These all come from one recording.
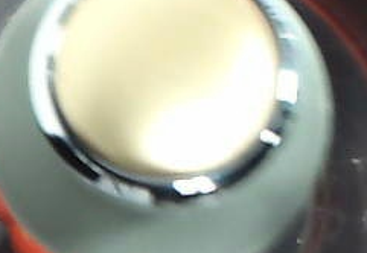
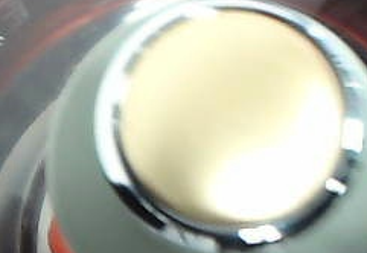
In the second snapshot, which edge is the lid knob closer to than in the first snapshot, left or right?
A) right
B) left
A)
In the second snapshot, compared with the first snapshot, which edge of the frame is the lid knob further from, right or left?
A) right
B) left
B)
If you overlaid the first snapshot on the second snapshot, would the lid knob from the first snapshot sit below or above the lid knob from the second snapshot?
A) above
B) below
A)
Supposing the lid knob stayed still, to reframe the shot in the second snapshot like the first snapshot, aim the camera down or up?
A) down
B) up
A)
